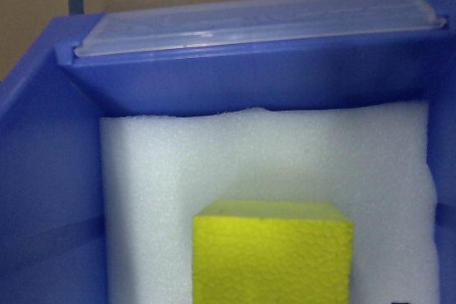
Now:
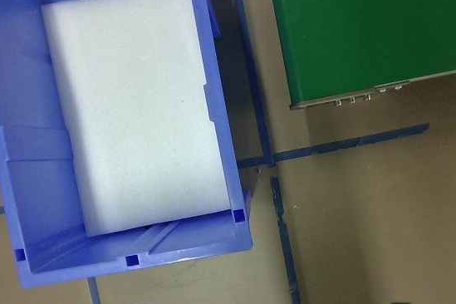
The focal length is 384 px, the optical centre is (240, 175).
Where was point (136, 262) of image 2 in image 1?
out of view
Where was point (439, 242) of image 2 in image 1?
out of view
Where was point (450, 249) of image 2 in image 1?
out of view
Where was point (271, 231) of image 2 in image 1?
out of view
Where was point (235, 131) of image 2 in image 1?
out of view
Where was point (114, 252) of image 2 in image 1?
out of view
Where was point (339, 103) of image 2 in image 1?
out of view
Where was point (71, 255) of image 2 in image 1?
out of view
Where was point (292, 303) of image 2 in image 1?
out of view
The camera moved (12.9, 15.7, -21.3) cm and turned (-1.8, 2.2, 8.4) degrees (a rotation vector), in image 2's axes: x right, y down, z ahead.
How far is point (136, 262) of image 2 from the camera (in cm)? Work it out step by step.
In image 1: out of view, so can't triangulate
Estimated depth ≈ 32.6 cm
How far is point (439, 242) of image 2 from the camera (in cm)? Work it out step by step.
In image 1: out of view, so can't triangulate
Estimated depth ≈ 44.2 cm
